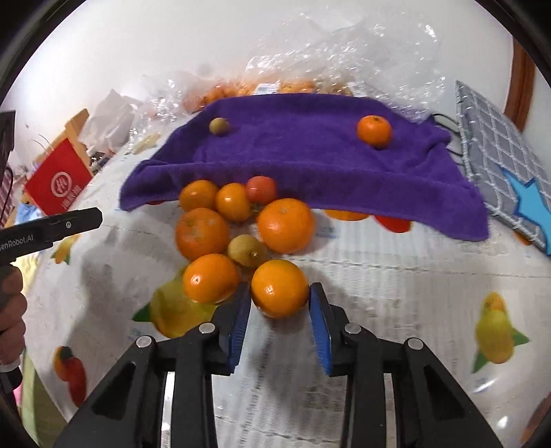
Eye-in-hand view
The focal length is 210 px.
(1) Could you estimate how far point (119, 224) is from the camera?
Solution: 19.4 centimeters.
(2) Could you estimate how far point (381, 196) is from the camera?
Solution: 15.4 centimeters.
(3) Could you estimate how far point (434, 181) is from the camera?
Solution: 13.3 centimeters.
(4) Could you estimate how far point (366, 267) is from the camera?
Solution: 14.0 centimeters.
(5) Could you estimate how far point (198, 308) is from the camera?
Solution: 13.1 centimeters.
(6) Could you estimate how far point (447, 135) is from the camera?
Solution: 16.6 centimeters.
